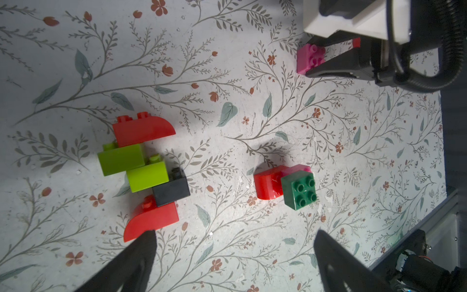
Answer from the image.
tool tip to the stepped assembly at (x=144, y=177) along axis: 2.2 inches
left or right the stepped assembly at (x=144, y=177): left
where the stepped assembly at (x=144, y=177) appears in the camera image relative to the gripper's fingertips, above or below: above
